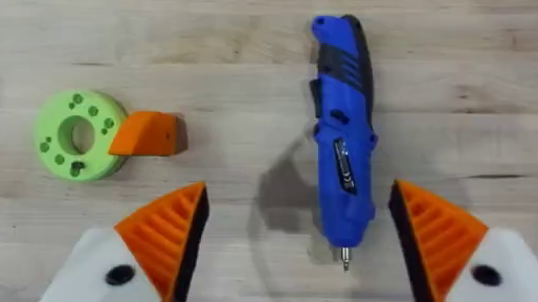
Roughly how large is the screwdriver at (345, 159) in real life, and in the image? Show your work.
Physical size ≈ 20.0 cm
Edge pixels: (336, 15), (352, 247)
Size in pixels = √((352 - 336)² + (247 - 15)²) = 233 px
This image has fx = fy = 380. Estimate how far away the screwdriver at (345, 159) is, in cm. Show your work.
Depth = focal length · physical size / size in pixels = 380 · 20.0 / 233 = 32.6 cm
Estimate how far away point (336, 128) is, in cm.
32.4
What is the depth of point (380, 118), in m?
0.361
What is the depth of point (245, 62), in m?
0.368
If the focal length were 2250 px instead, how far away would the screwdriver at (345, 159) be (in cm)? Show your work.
Depth = focal length · physical size / size in pixels = 2250 · 20.0 / 233 = 193.1 cm
